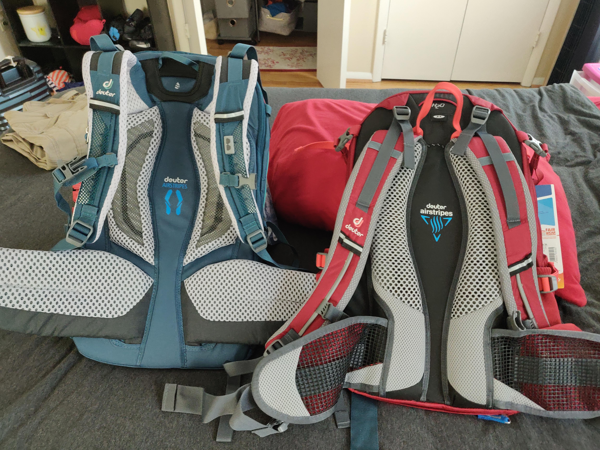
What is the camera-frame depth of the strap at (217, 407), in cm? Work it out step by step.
Edges: (163, 394), (287, 424)
Physical size across the line of sight ≈ 17.5 cm
Size in the image = √((287 - 163)² + (424 - 394)²) = 128 px
Focal length ≈ 430 px
Distance from the camera = focal length · physical size / size in the image = 430 · 17.5 / 128 = 58.8 cm
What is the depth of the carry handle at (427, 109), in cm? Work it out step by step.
Edges: (450, 82), (450, 138)
Physical size across the line of sight ≈ 9.1 cm
Size in the image = 138 - 82 = 56 px
Distance from the camera = focal length · physical size / size in the image = 430 · 9.1 / 56 = 69.9 cm
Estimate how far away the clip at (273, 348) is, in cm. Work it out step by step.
Edges: (263, 354), (283, 343)
Physical size across the line of sight ≈ 3.3 cm
Size in the image = √((283 - 263)² + (354 - 343)²) = 23 px
Distance from the camera = focal length · physical size / size in the image = 430 · 3.3 / 23 = 61.7 cm
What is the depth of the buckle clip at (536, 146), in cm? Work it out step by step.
Edges: (525, 140), (545, 156)
Physical size across the line of sight ≈ 4.2 cm
Size in the image = √((545 - 525)² + (156 - 140)²) = 26 px
Distance from the camera = focal length · physical size / size in the image = 430 · 4.2 / 26 = 69.5 cm
